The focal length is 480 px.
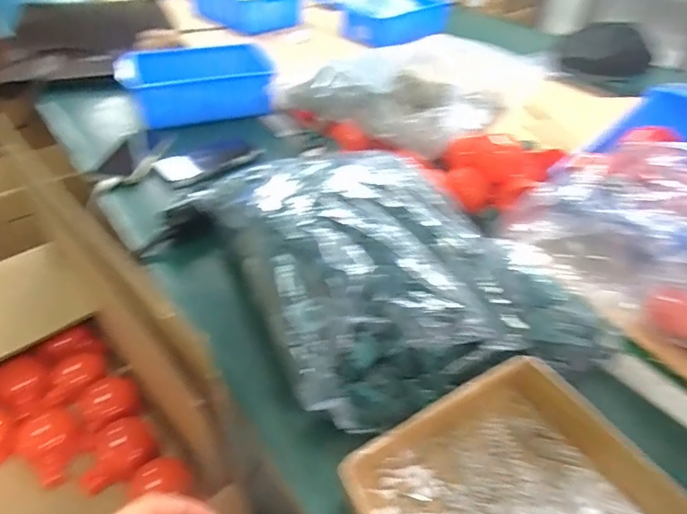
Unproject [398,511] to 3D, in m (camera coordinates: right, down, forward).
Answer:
(0.039, 0.181, 0.343)

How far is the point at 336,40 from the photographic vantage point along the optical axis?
1334 mm

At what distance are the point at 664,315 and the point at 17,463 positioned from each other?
0.679 metres

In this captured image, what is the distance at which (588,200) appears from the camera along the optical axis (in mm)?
462

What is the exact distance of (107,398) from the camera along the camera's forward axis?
0.558 meters

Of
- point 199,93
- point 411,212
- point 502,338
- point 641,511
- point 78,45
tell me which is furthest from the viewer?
point 78,45

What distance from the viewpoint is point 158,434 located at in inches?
21.09

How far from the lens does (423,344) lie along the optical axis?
41.7cm

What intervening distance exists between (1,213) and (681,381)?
3.422 feet

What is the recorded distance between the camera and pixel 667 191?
16.30 inches

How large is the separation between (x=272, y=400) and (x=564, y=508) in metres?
0.240

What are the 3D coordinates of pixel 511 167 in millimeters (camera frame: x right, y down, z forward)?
(218, -117, 626)

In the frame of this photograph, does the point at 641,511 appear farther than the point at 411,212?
No

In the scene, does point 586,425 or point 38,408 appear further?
point 38,408

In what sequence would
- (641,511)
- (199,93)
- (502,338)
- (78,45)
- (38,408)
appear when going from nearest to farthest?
(641,511) < (502,338) < (38,408) < (199,93) < (78,45)

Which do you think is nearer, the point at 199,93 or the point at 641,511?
the point at 641,511

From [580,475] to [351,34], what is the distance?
1.195 m

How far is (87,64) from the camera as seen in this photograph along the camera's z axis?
980 millimetres

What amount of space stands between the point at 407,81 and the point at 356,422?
20.69 inches

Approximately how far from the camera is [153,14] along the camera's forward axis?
3.510ft

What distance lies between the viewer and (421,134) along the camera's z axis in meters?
0.642

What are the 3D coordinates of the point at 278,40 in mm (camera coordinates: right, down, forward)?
(-173, -576, 1283)

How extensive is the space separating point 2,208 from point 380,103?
0.698 meters
